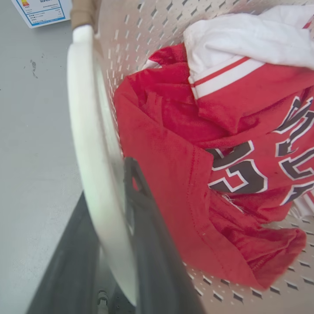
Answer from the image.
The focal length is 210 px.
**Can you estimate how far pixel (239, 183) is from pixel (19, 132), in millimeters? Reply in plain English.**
The 3D distance between pixel (19, 132) and pixel (239, 183) comes to 260mm.

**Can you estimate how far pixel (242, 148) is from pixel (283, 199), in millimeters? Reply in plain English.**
The 3D distance between pixel (283, 199) and pixel (242, 148) comes to 62mm.

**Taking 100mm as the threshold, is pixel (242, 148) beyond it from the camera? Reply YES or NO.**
YES

